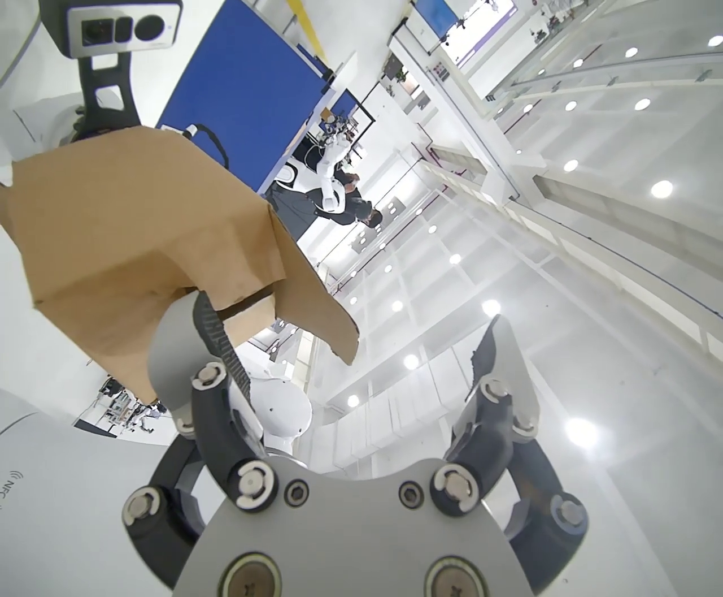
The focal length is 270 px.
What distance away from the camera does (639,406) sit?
9.828 ft

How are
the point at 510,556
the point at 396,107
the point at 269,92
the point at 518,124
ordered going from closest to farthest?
the point at 510,556
the point at 269,92
the point at 518,124
the point at 396,107

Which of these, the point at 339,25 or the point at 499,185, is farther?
the point at 499,185

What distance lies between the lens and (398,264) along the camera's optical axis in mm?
8004

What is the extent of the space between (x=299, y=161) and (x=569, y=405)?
4.478m

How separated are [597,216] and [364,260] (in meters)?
6.078

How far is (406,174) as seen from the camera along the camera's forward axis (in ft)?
27.780

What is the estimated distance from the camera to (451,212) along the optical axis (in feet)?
25.268

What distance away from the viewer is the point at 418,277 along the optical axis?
23.468ft

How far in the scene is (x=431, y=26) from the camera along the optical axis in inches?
174.49

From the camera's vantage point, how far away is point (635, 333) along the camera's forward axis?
134.85 inches

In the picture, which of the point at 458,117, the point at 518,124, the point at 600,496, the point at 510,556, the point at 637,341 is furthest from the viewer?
the point at 518,124

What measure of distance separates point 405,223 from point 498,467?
9328 mm

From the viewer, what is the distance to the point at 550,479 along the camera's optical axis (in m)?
0.068

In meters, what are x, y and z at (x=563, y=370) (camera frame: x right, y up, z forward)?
(3.097, -0.940, 3.834)

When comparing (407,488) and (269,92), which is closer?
(407,488)

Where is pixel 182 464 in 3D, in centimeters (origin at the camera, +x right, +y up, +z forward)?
(-5.0, -4.6, 7.6)

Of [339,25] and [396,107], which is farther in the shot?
[396,107]

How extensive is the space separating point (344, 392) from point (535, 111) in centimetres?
820.0

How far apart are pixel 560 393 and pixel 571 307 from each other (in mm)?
1463

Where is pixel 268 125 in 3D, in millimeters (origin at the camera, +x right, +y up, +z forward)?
(-291, 630, 917)

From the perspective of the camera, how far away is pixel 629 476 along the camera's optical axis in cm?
270.4

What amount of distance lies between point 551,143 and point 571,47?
7.137ft
